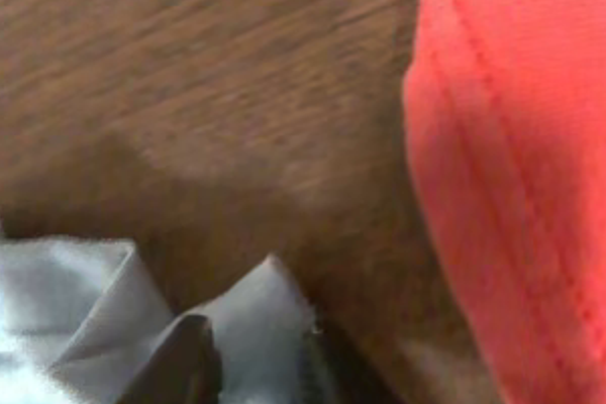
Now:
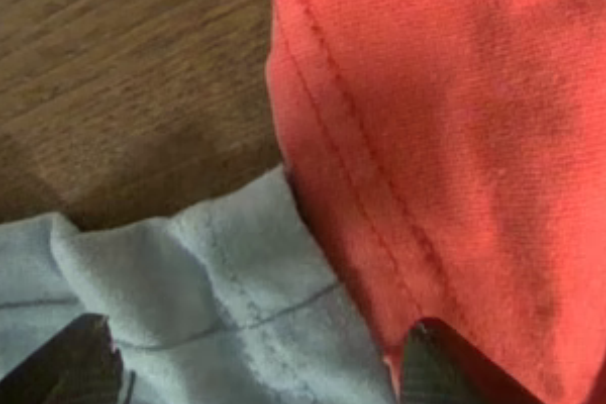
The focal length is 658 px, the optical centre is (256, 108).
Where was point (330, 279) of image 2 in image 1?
moved
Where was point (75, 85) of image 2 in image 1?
[185, 89]
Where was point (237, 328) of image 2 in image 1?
hidden
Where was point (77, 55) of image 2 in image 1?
[189, 56]
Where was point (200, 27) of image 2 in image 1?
[330, 31]
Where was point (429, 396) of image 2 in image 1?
on the gripper
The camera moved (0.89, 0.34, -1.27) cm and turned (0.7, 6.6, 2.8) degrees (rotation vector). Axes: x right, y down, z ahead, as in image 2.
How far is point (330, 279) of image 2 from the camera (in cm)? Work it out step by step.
Match in image 1: it moved, so can't triangulate
Depth: about 10.6 cm
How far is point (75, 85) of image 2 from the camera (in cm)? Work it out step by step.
Match in image 1: (185, 89)
Lens distortion: small
Without the rotation = (185, 89) rotated by (-0.7, -6.6, -2.8) degrees = (106, 102)
Disparity in x = 106 - 75 = 31 px
Pixels from centre = 106 - 256 = -150 px
Depth = (focal length * move right - pixels from centre * move ahead) / disparity = (658 * 0.89 - (-150) * (-1.27)) / 31 = (585.62 - 190.5) / 31 = 395.12 / 31 = 12.7 cm
